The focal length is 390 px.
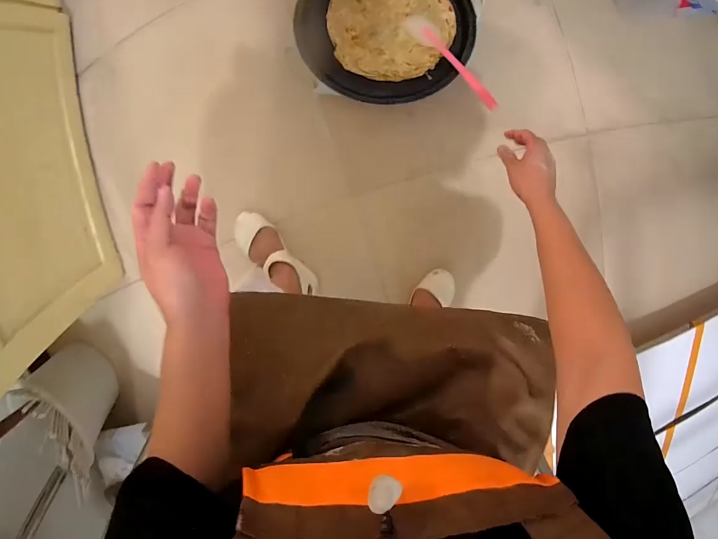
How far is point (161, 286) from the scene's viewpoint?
270mm

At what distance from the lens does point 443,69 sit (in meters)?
0.682

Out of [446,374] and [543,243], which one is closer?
[543,243]

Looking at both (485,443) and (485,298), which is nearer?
(485,443)

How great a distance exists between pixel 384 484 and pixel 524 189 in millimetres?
379

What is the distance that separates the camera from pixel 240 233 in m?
0.854

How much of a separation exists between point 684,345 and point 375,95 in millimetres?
1113

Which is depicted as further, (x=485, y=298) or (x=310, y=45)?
(x=485, y=298)

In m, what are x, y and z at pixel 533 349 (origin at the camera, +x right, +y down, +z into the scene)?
(0.243, 0.109, 0.492)

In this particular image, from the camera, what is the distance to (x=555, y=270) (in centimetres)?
38.7

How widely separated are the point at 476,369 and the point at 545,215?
0.223 m

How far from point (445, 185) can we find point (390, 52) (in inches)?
13.15

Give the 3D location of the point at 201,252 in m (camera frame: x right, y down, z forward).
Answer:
(-0.130, -0.015, 0.301)

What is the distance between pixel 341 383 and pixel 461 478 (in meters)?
0.252

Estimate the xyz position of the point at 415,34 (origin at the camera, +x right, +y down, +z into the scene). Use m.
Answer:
(0.107, -0.477, 0.669)

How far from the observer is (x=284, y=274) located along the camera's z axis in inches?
33.11

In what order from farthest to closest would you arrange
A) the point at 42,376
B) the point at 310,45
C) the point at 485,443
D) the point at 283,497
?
the point at 42,376 > the point at 310,45 > the point at 485,443 > the point at 283,497

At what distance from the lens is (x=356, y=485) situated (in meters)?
0.245

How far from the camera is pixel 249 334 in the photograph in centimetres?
54.5

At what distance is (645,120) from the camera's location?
765mm

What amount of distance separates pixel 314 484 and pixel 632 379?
288 millimetres

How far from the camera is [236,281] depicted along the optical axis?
725 millimetres

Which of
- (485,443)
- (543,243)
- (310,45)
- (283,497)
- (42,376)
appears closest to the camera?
(283,497)
